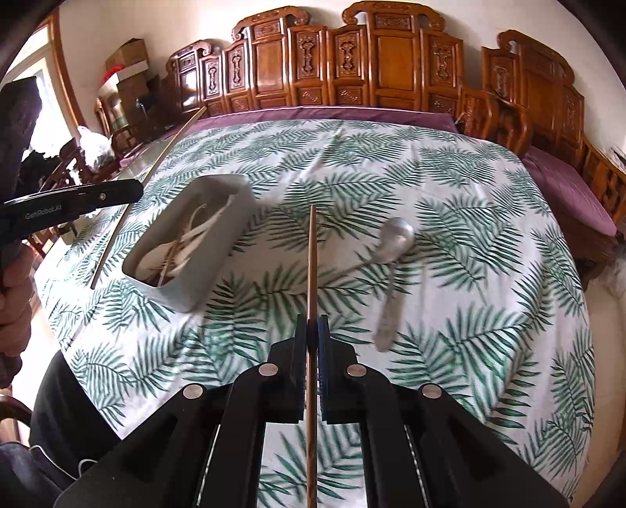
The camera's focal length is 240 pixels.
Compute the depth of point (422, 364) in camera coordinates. Estimated at 0.190 meters.
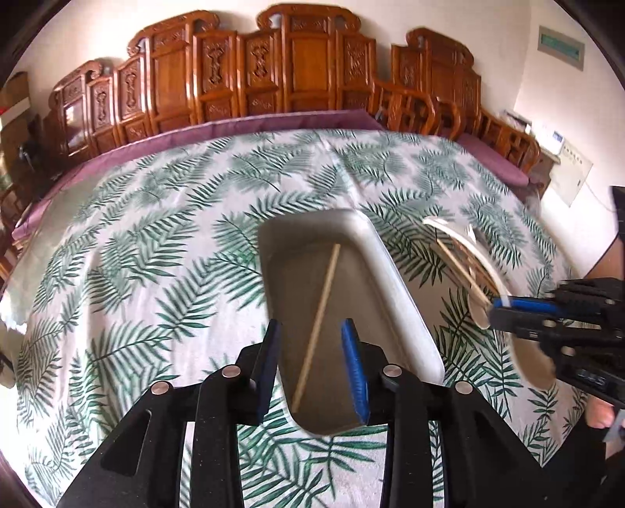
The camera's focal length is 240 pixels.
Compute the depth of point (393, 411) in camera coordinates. Estimated at 0.063 meters.
